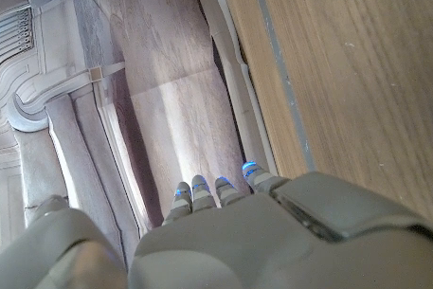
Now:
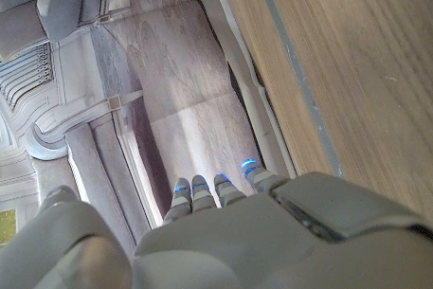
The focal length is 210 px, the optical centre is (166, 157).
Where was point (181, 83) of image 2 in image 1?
[164, 57]
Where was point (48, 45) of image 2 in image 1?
[30, 11]
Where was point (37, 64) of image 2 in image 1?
[17, 31]
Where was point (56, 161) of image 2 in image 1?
[37, 133]
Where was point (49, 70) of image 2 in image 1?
[30, 37]
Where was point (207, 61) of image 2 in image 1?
[192, 34]
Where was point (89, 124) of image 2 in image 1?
[69, 95]
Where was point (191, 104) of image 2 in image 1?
[173, 79]
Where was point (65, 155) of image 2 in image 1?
[46, 127]
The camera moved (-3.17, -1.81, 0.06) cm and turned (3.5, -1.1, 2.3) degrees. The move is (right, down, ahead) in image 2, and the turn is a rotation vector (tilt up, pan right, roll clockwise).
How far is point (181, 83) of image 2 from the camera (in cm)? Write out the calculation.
In image 1: (164, 57)
Lens distortion: small, but non-square pixels can throw off triangulation
Estimated depth ~ 39.3 cm
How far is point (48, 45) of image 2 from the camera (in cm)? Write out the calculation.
In image 1: (30, 11)
Lens distortion: small, but non-square pixels can throw off triangulation
Estimated depth ~ 48.7 cm
